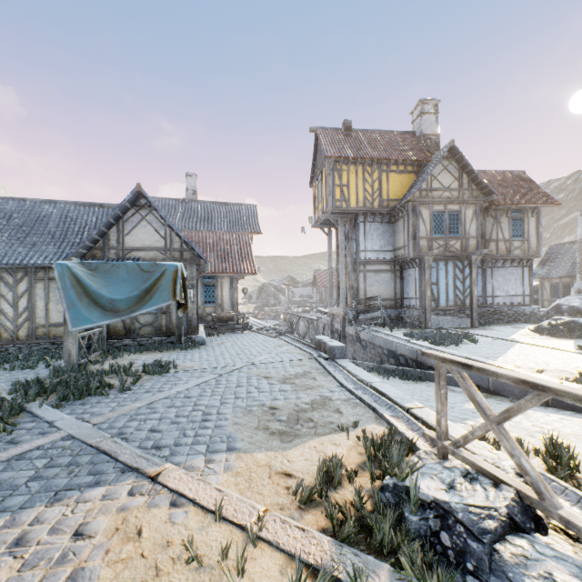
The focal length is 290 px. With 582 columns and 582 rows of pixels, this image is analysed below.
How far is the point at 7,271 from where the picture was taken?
10773mm

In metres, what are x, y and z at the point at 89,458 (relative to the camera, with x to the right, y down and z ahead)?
(-2.65, 2.21, 3.83)

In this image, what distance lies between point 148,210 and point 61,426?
9.49m

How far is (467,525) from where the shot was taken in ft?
7.29

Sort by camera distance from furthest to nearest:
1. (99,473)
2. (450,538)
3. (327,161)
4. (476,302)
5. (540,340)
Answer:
1. (327,161)
2. (476,302)
3. (540,340)
4. (99,473)
5. (450,538)

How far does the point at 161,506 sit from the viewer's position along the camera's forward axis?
2943 millimetres

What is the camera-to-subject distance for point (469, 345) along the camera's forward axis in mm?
11039

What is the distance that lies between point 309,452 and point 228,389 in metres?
3.09

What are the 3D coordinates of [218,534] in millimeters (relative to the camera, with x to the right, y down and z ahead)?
(-641, 2158, 2582)

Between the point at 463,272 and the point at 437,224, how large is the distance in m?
3.07

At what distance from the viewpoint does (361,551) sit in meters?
2.38

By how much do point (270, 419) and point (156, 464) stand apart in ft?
6.08

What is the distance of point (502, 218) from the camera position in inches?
688

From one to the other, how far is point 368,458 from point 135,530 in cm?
259

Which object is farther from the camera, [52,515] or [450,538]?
[52,515]

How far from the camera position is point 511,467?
2.81 metres

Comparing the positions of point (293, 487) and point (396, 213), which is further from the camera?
point (396, 213)

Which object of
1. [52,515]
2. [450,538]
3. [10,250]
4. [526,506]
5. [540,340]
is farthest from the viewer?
[540,340]

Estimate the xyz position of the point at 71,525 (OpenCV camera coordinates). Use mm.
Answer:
(-2053, 2189, 2721)

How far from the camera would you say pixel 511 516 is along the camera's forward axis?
2.34 m

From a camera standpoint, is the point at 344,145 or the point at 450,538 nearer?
the point at 450,538

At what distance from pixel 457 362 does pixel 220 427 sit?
11.7 feet

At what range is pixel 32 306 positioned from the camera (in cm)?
1098
